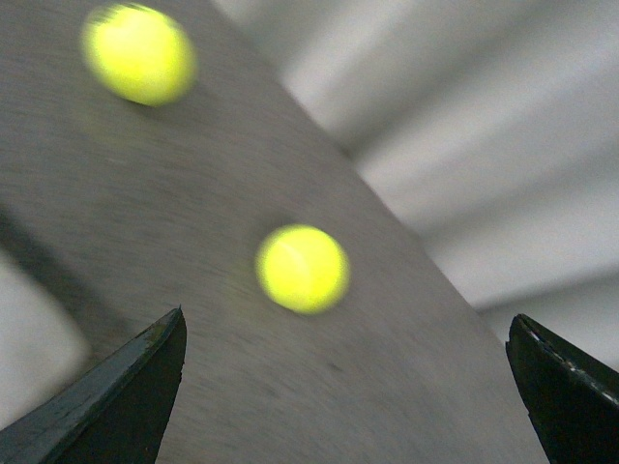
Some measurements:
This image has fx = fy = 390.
Give me the depth of the spot at pixel (604, 103). Reply in plain English. Answer: The spot at pixel (604, 103) is at a depth of 32.5 cm.
Report the depth value at the spot at pixel (486, 180). Reply in plain English. Answer: The spot at pixel (486, 180) sits 42.0 cm from the camera.
Say whether the spot at pixel (246, 295) is located less than 50 cm from the camera that shot this. (Y/N) Answer: Y
How much farther away does the spot at pixel (437, 75) sit than the spot at pixel (83, 314)? Reply in plain English. Answer: From the viewpoint, the spot at pixel (437, 75) is farther than the spot at pixel (83, 314) by approximately 16.1 cm.
distance from the spot at pixel (437, 75) to the spot at pixel (486, 180)? Reply in plain English. Answer: Straight-line distance, the spot at pixel (437, 75) to the spot at pixel (486, 180): 12.4 cm.
Can you tell how far the spot at pixel (494, 260) is from the camera? Reply in plain English. Answer: In this image, the depth of the spot at pixel (494, 260) is roughly 47.8 cm.
What's the depth of the spot at pixel (291, 201) in this frame? Reply in plain English. Answer: Seen from the camera, the spot at pixel (291, 201) lies at a depth of 38.0 cm.
